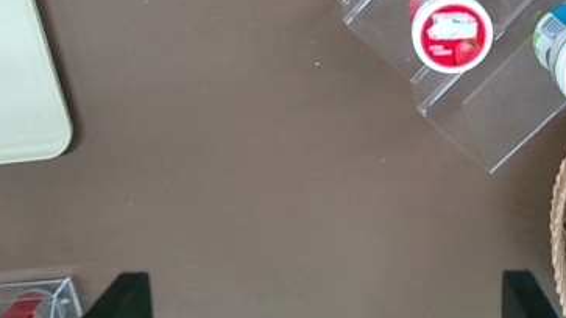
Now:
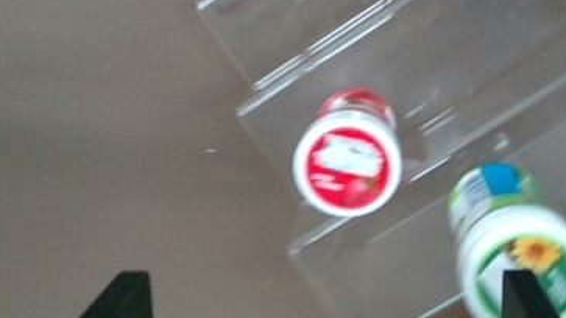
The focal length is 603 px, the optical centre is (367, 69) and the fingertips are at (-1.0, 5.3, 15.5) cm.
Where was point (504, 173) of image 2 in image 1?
out of view
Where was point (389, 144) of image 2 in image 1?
[479, 10]
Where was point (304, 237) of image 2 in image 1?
[430, 98]
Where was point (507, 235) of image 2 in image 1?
out of view
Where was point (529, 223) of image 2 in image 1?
out of view
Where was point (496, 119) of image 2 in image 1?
out of view
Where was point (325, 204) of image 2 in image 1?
[443, 67]
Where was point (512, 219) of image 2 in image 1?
out of view
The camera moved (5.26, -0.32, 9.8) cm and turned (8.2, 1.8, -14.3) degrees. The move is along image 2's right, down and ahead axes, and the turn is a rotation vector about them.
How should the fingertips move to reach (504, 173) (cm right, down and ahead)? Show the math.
In image 1: out of view, so can't triangulate
Depth by eye ≈ 31.2 cm
Right of the camera = (x − centre x) × depth / focal length = (504 − 367) × 31.2 / 603 = 7.1 cm
Down from the camera = (y − centre y) × depth / focal length = (173 − 69) × 31.2 / 603 = 5.4 cm
From the fingertips = (right, down, depth) − fingertips = (7.1, 5.4, 31.2) − (-1.0, 5.3, 15.5) = (8.1, 0.1, 15.7) cm
Between the fingers? no
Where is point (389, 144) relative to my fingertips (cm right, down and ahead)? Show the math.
In image 1: (479, 10)
Lens distortion: small
Corrected for the turn = (479, 10) rotated by (-8.2, -1.8, 14.3) degrees = (460, 123)
Shift in x = 460 − 389 = 71 px
Pixels from centre = 460 − 367 = 93 px
Depth = (focal length × move right − pixels from centre × move ahead) / shift = (603 × 5.26 − 93 × 9.8) / 71 = (3171.78 − 911.4) / 71 = 2260.38 / 71 = 31.8 cm
Right of the camera = (x − centre x) × depth / focal length = (389 − 367) × 31.8 / 603 = 1.2 cm
Down from the camera = (y − centre y) × depth / focal length = (144 − 69) × 31.8 / 603 = 4.0 cm
From the fingertips = (right, down, depth) − fingertips = (1.2, 4.0, 31.8) − (-1.0, 5.3, 15.5) = (2.2, -1.3, 16.3) cm
Between the fingers? no
